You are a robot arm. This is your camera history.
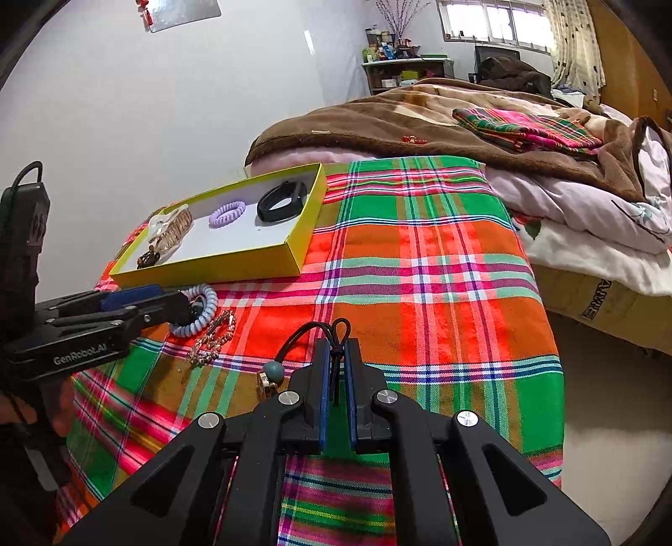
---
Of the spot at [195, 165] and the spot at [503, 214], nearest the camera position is the spot at [503, 214].
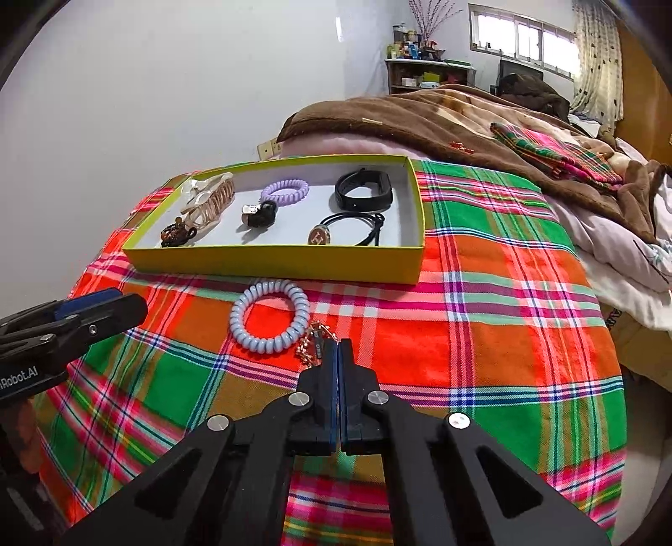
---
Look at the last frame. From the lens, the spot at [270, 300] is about 0.18 metres away.
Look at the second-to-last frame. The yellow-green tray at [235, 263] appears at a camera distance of 0.20 metres.
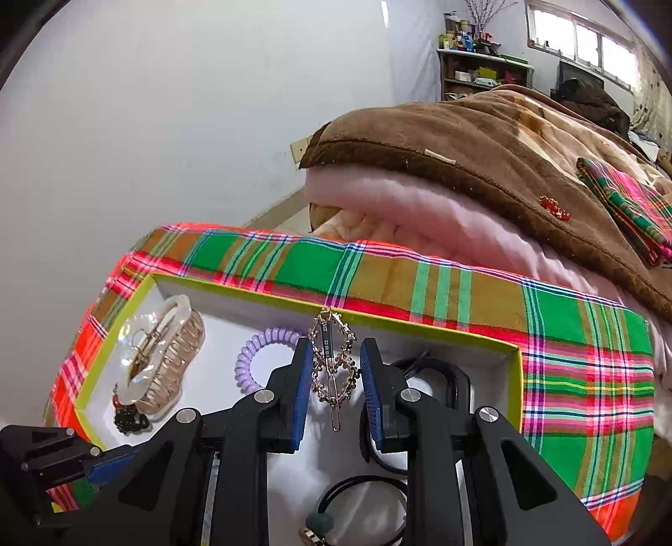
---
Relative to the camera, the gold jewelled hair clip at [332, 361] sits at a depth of 0.13 metres.
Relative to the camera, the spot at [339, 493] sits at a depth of 0.10 metres.
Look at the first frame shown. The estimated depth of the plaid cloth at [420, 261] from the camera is 0.18 metres.
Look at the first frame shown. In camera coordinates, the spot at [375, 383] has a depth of 0.09 metres.
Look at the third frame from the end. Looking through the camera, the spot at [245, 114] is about 1.06 metres away.
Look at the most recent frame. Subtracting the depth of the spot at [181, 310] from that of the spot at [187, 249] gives 0.10 metres.
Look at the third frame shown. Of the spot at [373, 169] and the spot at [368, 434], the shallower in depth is the spot at [368, 434].
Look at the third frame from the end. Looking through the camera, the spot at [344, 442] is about 0.11 metres away.
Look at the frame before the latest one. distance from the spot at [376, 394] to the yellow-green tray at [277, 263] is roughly 0.12 metres
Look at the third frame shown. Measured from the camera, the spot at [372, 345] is 0.11 metres away.
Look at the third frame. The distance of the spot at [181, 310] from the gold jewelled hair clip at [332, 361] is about 0.11 metres.
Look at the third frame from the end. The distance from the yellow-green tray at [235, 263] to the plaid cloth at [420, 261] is 0.14 metres.
